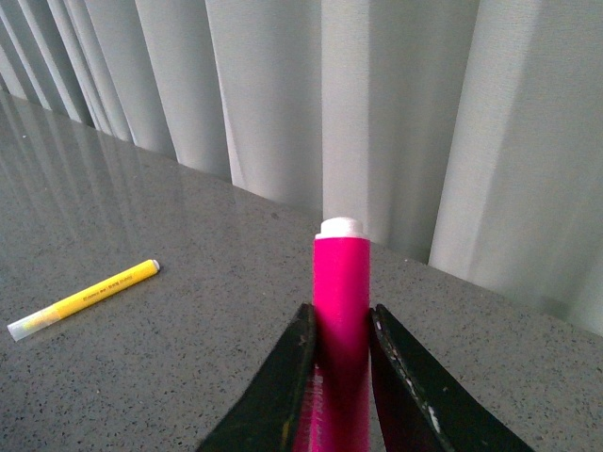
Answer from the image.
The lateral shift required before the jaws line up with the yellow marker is 209 millimetres to the left.
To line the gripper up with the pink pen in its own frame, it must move 19 millimetres up.
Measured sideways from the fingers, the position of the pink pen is 2 millimetres to the right.
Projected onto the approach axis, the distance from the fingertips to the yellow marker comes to 199 millimetres.
